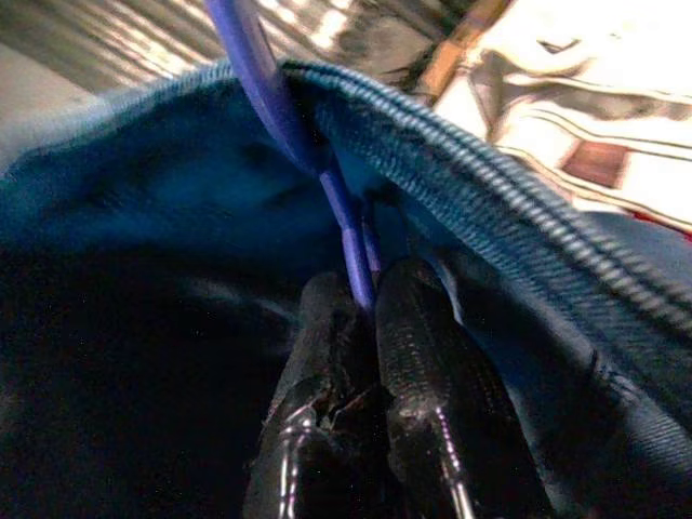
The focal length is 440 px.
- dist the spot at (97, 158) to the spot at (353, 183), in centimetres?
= 5.3
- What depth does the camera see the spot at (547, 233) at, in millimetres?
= 60
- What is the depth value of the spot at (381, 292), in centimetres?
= 7.9
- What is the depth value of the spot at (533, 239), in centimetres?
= 6.2
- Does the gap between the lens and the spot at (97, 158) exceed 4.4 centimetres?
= yes
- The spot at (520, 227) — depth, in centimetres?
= 6.2
